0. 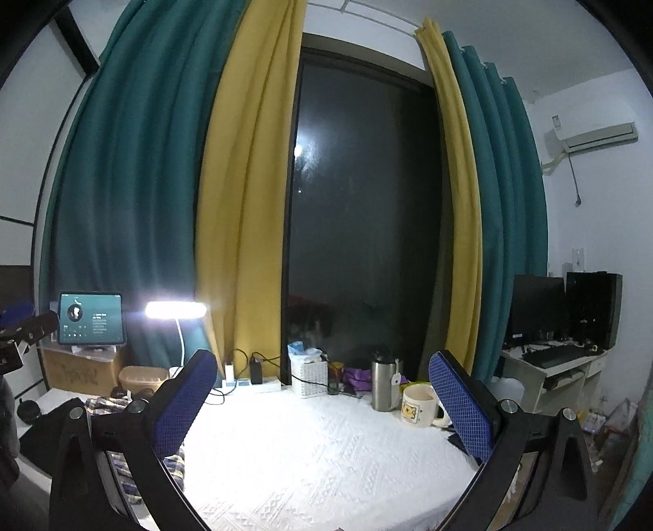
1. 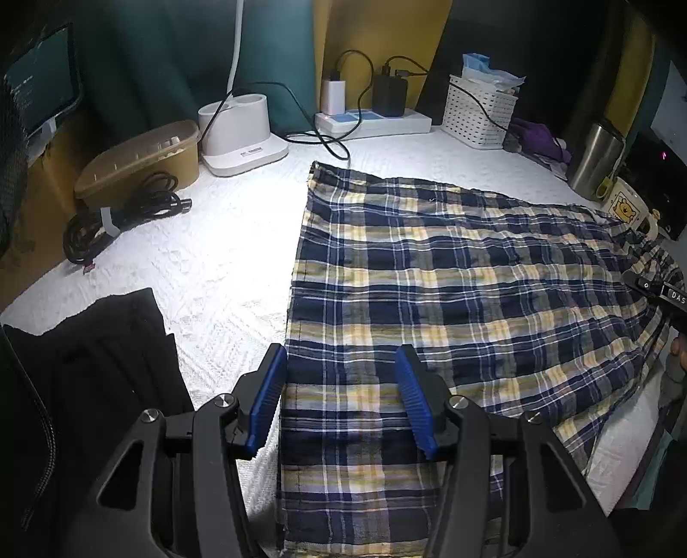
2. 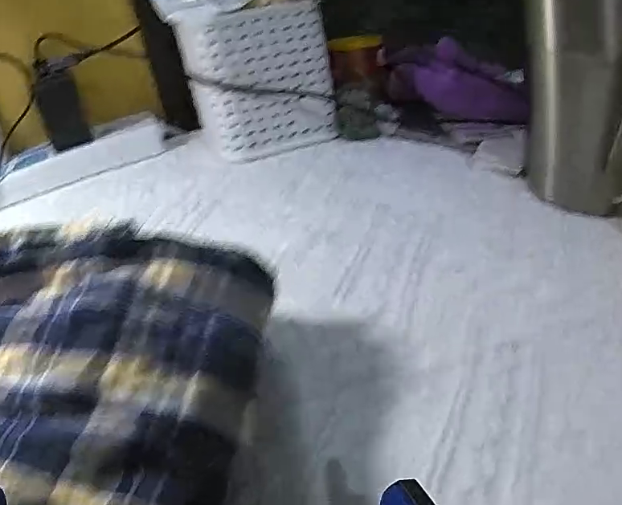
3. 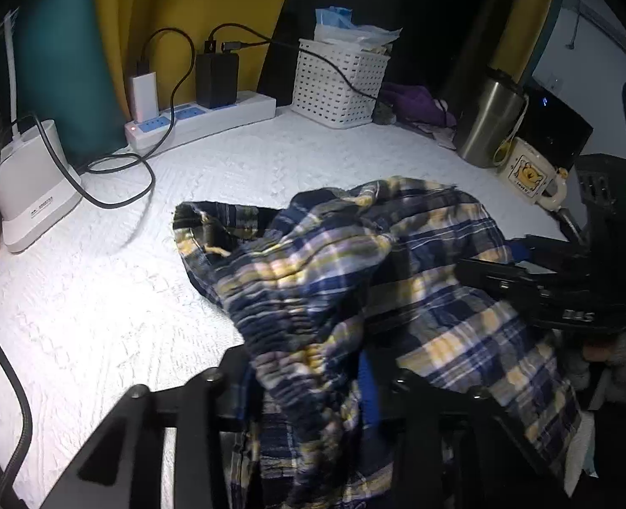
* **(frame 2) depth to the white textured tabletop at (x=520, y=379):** 226 mm
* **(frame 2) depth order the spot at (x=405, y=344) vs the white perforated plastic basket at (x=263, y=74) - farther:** The white perforated plastic basket at (x=263, y=74)
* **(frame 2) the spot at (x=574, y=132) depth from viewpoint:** 262 mm
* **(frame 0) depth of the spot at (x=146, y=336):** 617 mm
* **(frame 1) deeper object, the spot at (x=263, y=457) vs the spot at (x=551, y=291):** The spot at (x=551, y=291)
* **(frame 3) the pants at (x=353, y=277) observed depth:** 89 mm
